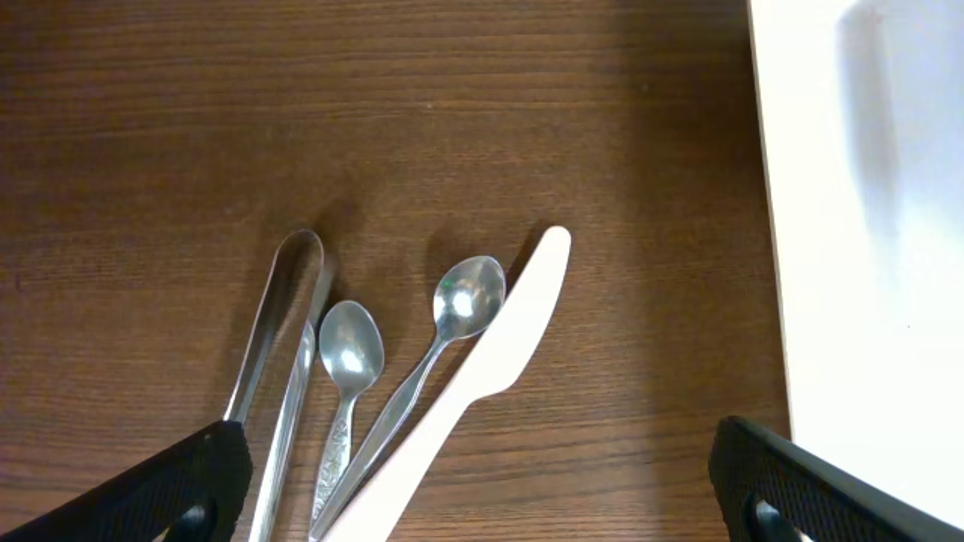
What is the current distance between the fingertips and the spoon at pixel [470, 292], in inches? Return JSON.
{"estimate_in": 4.1}

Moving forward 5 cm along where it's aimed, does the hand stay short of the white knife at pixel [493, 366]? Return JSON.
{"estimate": true}

